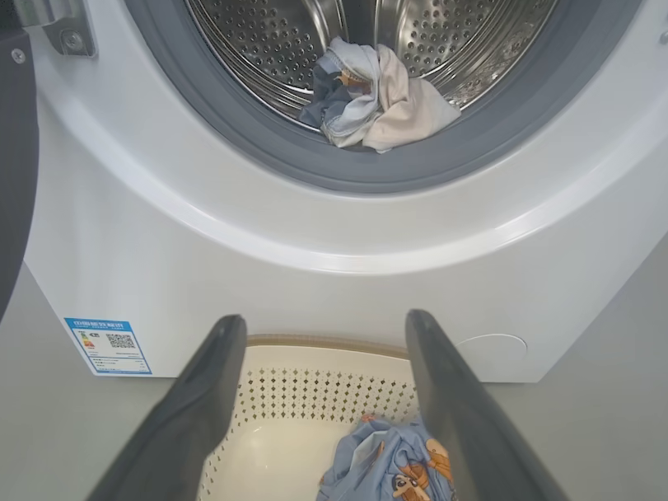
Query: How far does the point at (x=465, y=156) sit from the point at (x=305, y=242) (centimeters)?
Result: 14.9 cm
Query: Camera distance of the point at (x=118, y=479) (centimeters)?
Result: 6.2 cm
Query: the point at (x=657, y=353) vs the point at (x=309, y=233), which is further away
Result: The point at (x=657, y=353)
